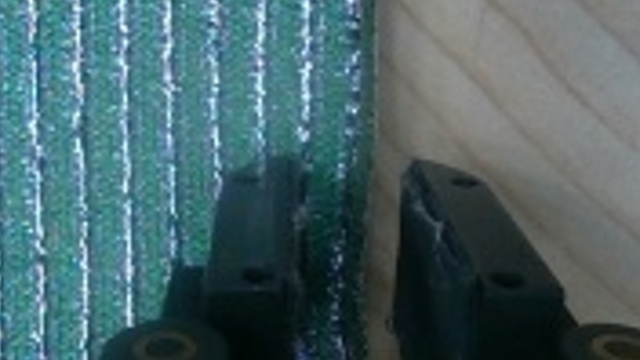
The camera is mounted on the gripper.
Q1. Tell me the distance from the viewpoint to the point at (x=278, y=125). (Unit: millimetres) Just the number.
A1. 98

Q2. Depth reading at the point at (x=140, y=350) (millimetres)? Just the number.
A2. 70

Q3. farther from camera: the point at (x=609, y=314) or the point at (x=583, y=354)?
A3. point at (x=609, y=314)

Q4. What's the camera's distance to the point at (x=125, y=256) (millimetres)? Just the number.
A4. 101

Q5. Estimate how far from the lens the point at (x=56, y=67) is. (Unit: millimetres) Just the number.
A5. 98

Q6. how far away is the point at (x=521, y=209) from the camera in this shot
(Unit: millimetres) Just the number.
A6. 118

